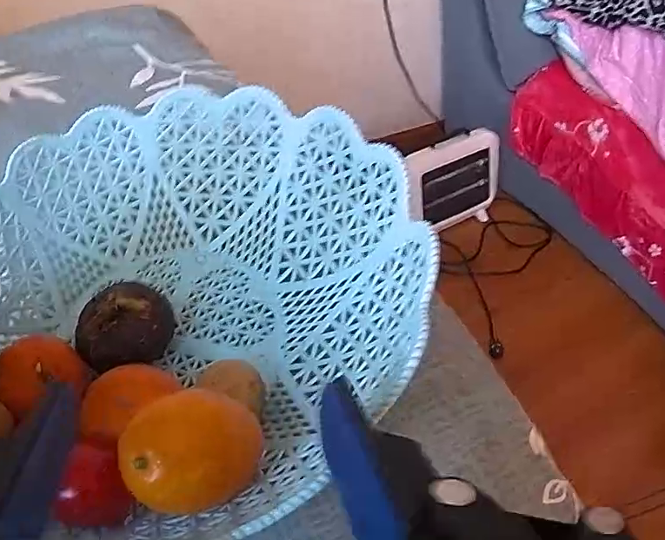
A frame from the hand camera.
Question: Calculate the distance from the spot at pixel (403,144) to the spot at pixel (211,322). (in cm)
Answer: 150.8

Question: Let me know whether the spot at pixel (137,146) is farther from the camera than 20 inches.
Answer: no

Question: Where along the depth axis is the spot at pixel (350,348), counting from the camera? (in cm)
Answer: 18.4

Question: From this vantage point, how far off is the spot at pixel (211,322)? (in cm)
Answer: 21.6

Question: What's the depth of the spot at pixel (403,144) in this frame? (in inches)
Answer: 64.6

